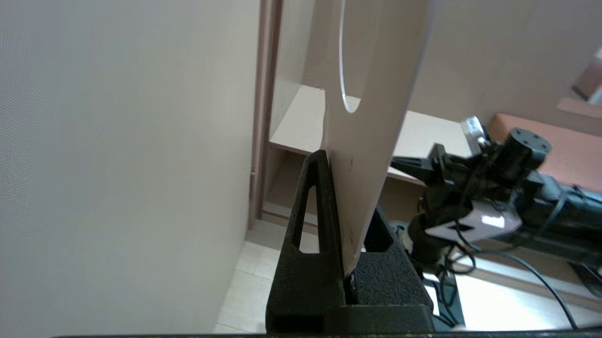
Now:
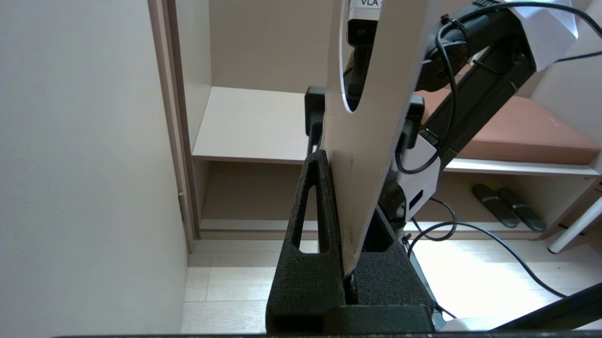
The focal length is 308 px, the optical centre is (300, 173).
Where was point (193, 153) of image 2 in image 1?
[270, 139]
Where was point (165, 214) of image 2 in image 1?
[235, 187]
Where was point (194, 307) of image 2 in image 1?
[241, 277]
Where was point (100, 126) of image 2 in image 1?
[200, 99]
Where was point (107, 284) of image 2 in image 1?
[178, 226]
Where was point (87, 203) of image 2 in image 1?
[177, 157]
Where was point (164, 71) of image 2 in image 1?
[261, 63]
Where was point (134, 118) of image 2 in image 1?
[227, 99]
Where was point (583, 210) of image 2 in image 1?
out of view
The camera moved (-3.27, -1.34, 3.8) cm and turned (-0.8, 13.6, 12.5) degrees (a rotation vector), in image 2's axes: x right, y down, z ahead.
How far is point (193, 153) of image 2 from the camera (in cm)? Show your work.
In image 1: (270, 139)
Lens distortion: small
Corrected for the turn = (270, 139) rotated by (0.8, -13.6, -12.5) degrees = (186, 149)
Parallax in x = 186 - 193 = -7 px, too small to triangulate
Estimated depth ≈ 95.3 cm
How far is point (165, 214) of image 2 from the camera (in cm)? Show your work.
In image 1: (235, 187)
Lens distortion: small
Corrected for the turn = (235, 187) rotated by (0.8, -13.6, -12.5) degrees = (158, 207)
Parallax in x = 158 - 165 = -7 px, too small to triangulate
Estimated depth ≈ 73.4 cm
